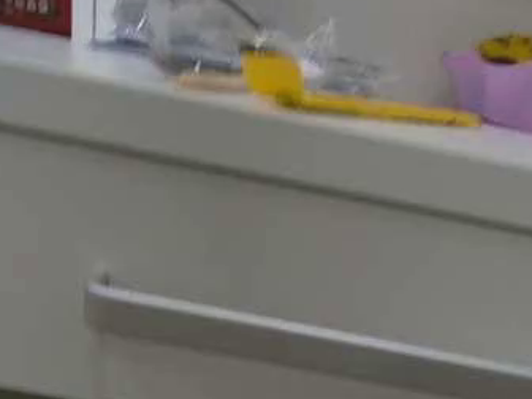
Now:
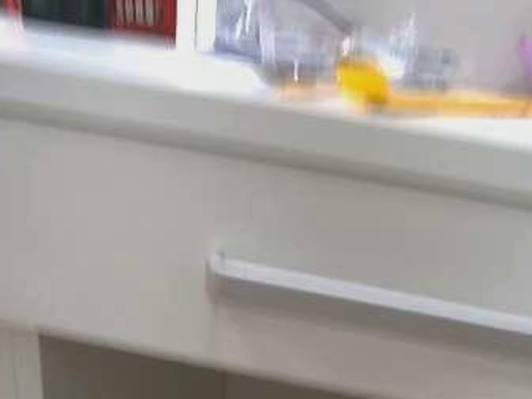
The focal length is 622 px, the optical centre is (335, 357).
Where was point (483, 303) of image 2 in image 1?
[410, 331]
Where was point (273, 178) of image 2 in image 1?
[162, 185]
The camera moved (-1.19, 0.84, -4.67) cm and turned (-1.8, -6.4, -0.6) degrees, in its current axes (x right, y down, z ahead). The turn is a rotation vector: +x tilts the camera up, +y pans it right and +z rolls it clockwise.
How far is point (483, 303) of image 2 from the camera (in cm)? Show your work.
Match in image 1: (410, 331)
Lens distortion: small
Without the rotation = (410, 331) rotated by (1.8, 6.4, 0.6) degrees = (482, 312)
Shift in y = 312 - 303 = 9 px, too small to triangulate
Estimated depth ≈ 33.1 cm
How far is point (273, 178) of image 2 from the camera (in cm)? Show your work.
Match in image 1: (162, 185)
Lens distortion: small
Without the rotation = (162, 185) rotated by (1.8, 6.4, 0.6) degrees = (236, 167)
Shift in x = 236 - 273 = -37 px
Pixels from centre = 236 - 335 = -99 px
Depth = (focal length * move right - pixels from centre * move ahead) / shift = (622 * (-1.19) - (-99) * (-4.67)) / (-37) = (-740.18 - 462.33) / (-37) = -1202.51 / (-37) = 32.5 cm
